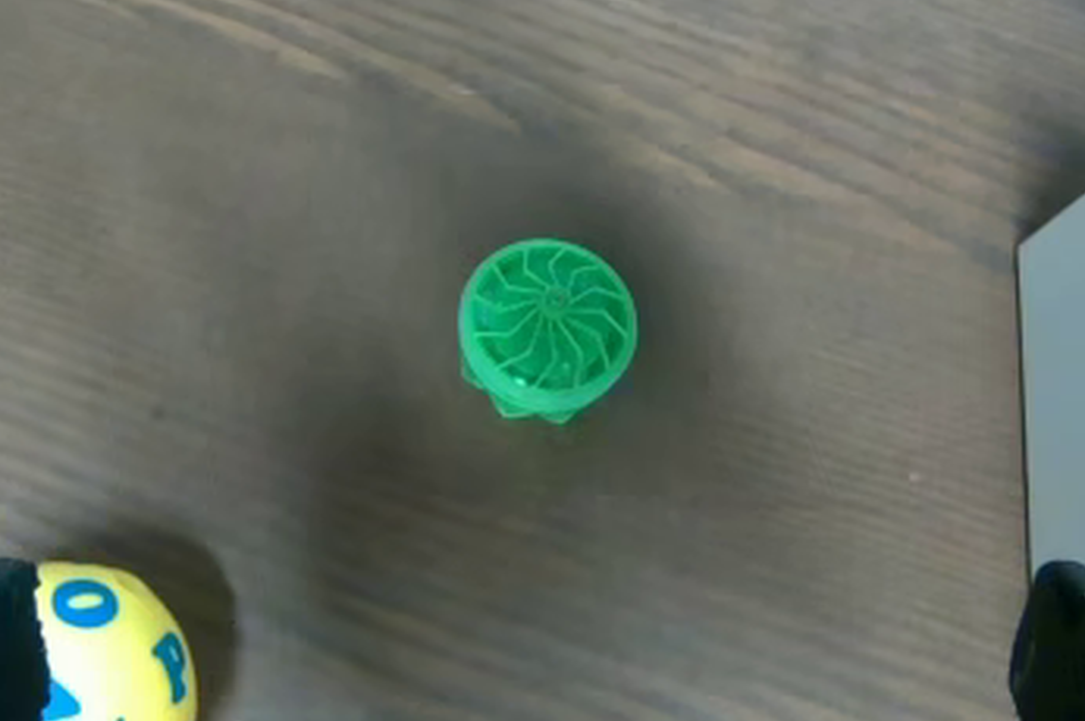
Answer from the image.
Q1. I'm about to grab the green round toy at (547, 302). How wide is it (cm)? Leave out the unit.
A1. 5.0

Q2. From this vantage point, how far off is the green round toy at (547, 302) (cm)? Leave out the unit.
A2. 29.5

